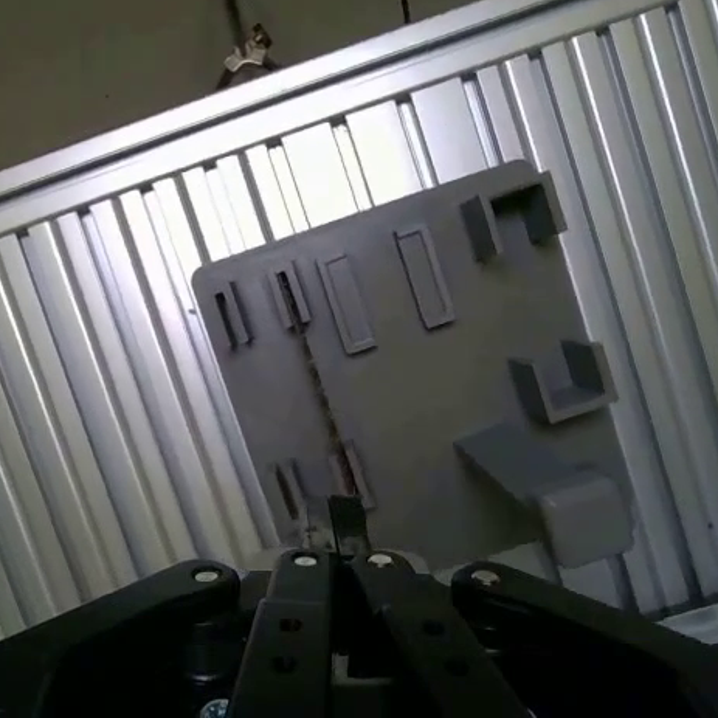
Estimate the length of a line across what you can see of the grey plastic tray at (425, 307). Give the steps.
Actual span ≈ 19.8 cm
Edge pixels: (255, 460), (599, 345)
Apparent span = √((599 - 255)² + (460 - 345)²) = 363 px
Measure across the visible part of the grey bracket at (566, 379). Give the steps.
Actual span ≈ 4.9 cm
Edge pixels: (518, 397), (607, 365)
Apparent span = √((607 - 518)² + (397 - 365)²) = 95 px
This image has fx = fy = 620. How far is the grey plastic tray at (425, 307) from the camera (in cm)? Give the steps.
Distance from the camera = focal length × actual span / apparent span = 620 × 19.8 / 363 = 33.8 cm
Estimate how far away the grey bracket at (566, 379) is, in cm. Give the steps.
Distance from the camera = focal length × actual span / apparent span = 620 × 4.9 / 95 = 32.0 cm
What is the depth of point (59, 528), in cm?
37.7
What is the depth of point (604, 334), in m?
0.357
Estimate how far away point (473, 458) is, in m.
0.322
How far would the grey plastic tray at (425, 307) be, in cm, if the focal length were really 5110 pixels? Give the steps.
Distance from the camera = focal length × actual span / apparent span = 5110 × 19.8 / 363 = 278.7 cm
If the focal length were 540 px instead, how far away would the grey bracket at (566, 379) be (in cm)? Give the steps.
Distance from the camera = focal length × actual span / apparent span = 540 × 4.9 / 95 = 27.9 cm
